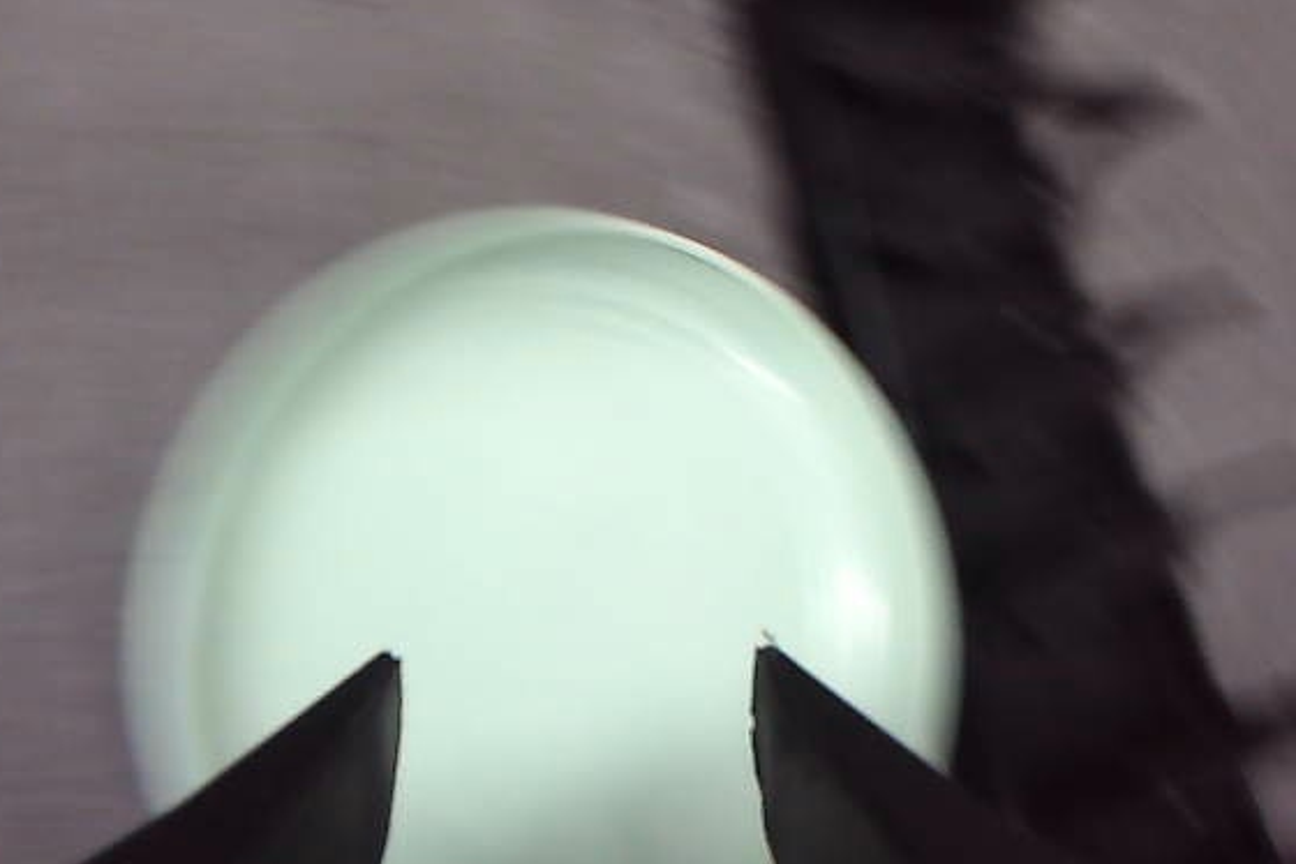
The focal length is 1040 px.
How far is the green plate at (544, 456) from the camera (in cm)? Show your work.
True size ≈ 23.3 cm
Opposite edges: (128, 600), (952, 600)
Apparent size = 952 − 128 = 824 px
Distance from the camera = focal length × true size / apparent size = 1040 × 23.3 / 824 = 29.4 cm
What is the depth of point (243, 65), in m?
0.29
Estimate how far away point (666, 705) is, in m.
0.28
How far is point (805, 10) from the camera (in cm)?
36.3
